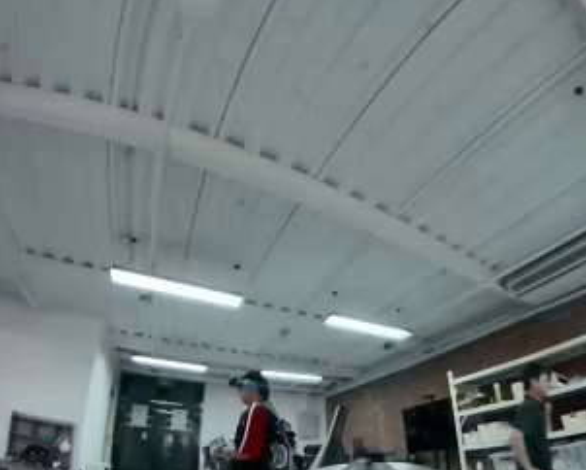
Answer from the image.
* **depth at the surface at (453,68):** 1.526 m
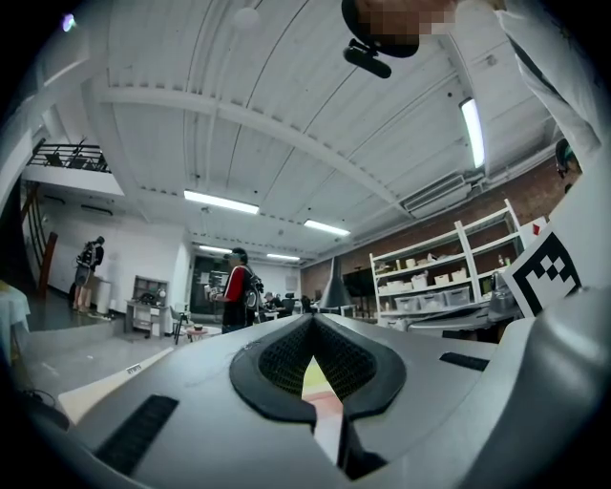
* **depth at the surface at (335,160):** 1.754 m
